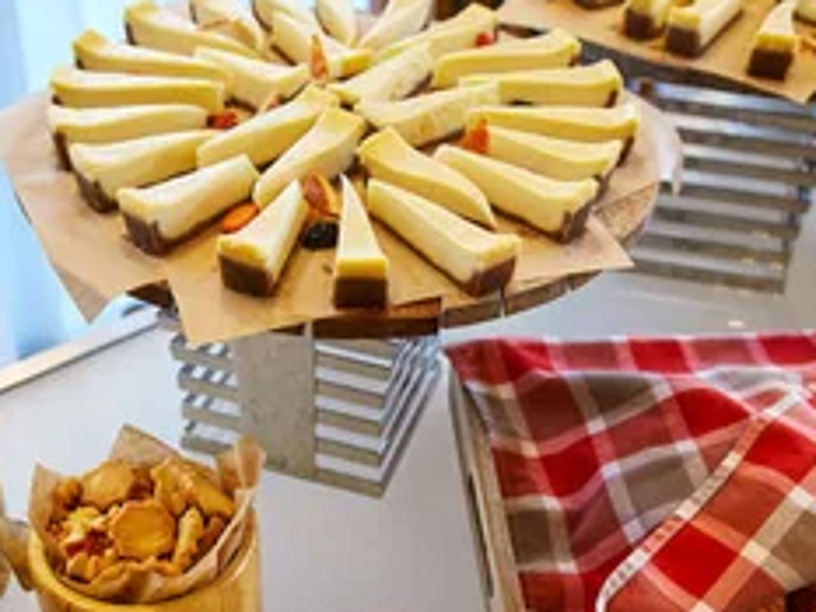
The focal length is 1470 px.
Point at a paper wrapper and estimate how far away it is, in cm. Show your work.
Position in the image: (194, 264)
Edges: (33, 222), (628, 264)
Size in the image = √((628 - 33)² + (264 - 222)²) = 596 px
Real size ≈ 42.1 cm
Depth = focal length × real size / size in the image = 1470 × 42.1 / 596 = 103.8 cm
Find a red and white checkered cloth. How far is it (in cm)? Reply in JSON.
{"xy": [702, 480], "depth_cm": 103.7}
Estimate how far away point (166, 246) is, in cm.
104.8
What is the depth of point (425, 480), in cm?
124.0
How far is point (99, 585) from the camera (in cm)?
87.0
